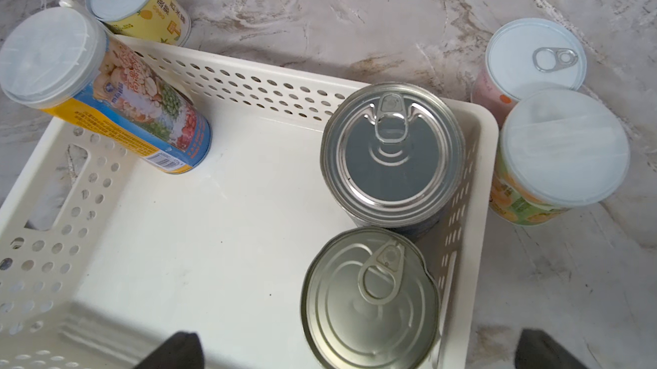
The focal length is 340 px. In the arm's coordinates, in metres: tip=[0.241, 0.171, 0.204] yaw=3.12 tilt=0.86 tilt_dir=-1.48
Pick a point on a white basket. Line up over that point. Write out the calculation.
White basket: pixel (160, 253)
Spot straight below the gripper: (384, 330)
Offset right in the picture ≈ -0.212 m
Offset up in the picture ≈ 0.050 m
Picture right, in the arm's axes = (cos(yaw), sin(yaw)) = (cos(3.12), sin(3.12)) = (-1.000, 0.022)
Picture up, in the arm's axes = (-sin(yaw), cos(yaw)) = (-0.022, -1.000)
Move = offset right × picture right + offset up × picture up = -0.212 × (-1.000, 0.022) + 0.050 × (-0.022, -1.000) = (0.211, -0.055) m
Goal = tip + move = (0.241, 0.171) + (0.211, -0.055) = (0.452, 0.116) m
Length of the move = √(0.211² + (-0.055)²) = 0.218 m
Lined up already (within 0.02 m)? 0.218 ≥ 0.02, so no
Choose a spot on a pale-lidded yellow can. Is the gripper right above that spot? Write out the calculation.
Pale-lidded yellow can: pixel (130, 0)
Spot straight below the gripper: (384, 330)
Offset right in the picture ≈ -0.250 m
Offset up in the picture ≈ 0.270 m
Picture right, in the arm's axes = (cos(yaw), sin(yaw)) = (cos(3.12), sin(3.12)) = (-1.000, 0.022)
Picture up, in the arm's axes = (-sin(yaw), cos(yaw)) = (-0.022, -1.000)
Move = offset right × picture right + offset up × picture up = -0.250 × (-1.000, 0.022) + 0.270 × (-0.022, -1.000) = (0.244, -0.276) m
Goal = tip + move = (0.241, 0.171) + (0.244, -0.276) = (0.485, -0.105) m
Length of the move = √(0.244² + (-0.276)²) = 0.368 m
Lined up (within 0.02 m)? 0.368 ≥ 0.02, so no
